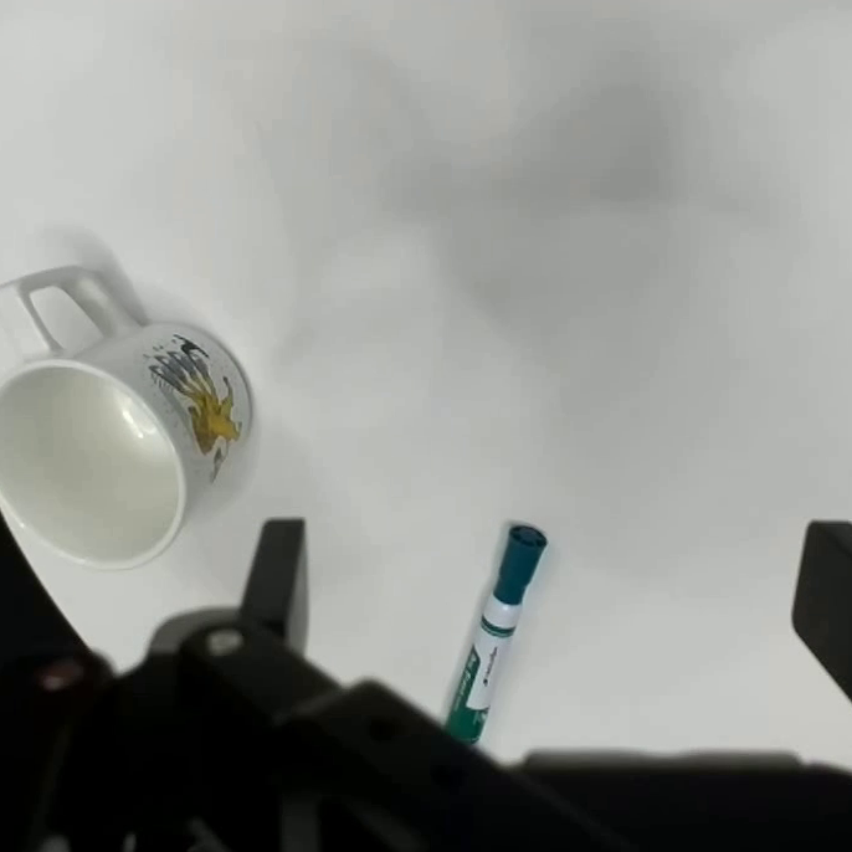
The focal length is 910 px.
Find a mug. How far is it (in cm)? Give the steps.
Pixel: (76, 461)
Edges: (29, 529), (143, 325)
Span in the image = sqrt((143 - 29)**2 + (529 - 325)**2) = 234 px
Physical span ~ 10.0 cm
Distance from the camera = focal length * physical span / span in the image = 910 * 10.0 / 234 = 38.9 cm
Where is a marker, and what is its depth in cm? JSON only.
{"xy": [523, 548], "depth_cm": 41.6}
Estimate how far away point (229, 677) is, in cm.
10.8
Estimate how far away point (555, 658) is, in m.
0.45
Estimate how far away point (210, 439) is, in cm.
38.5
